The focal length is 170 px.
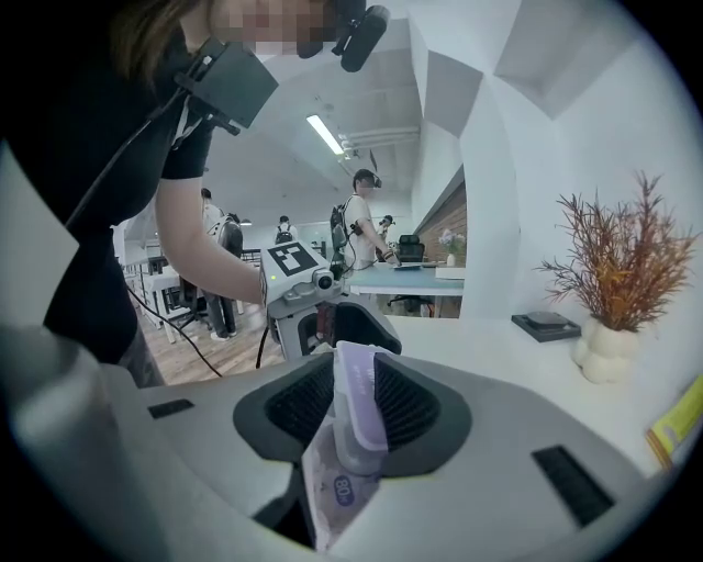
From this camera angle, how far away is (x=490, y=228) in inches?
17.57

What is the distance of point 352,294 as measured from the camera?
23.2cm

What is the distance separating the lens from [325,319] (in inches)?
7.81

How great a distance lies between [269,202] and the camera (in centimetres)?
448.7

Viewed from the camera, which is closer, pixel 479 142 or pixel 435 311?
pixel 479 142

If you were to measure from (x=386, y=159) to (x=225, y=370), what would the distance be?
4555mm

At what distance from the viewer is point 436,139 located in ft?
4.023

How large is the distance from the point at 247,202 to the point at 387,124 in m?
4.339

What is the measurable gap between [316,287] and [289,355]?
8.7 cm

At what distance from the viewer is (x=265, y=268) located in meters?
0.178

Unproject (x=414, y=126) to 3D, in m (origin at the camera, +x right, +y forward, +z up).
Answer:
(0.945, 2.045, 2.412)

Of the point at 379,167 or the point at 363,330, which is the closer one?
the point at 363,330

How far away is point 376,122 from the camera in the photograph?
2.188m

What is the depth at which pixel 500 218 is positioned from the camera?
0.380 meters

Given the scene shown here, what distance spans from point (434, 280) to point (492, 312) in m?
0.492

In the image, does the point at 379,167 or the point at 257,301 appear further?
the point at 379,167

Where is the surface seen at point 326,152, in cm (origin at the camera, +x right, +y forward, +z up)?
(-63.4, 311.9, 274.0)

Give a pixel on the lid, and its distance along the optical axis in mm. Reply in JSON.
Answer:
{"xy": [359, 400], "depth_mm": 102}
